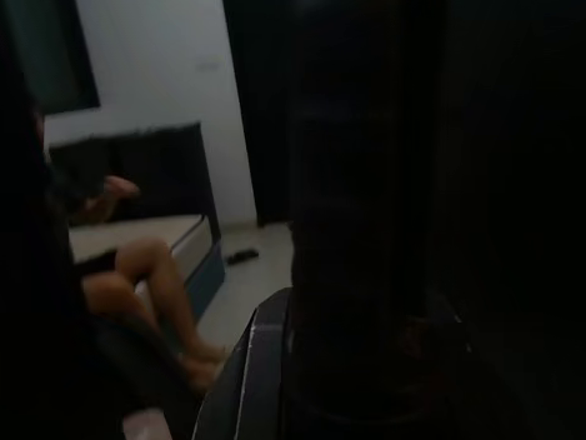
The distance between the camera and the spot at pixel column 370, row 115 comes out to 65 mm.
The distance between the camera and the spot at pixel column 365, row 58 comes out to 61 mm.
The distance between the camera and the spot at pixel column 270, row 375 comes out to 70 mm.
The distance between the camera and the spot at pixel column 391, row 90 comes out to 62 mm.
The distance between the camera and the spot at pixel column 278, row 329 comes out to 76 mm.
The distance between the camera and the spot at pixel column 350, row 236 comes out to 67 mm.
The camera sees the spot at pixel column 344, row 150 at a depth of 67 mm.
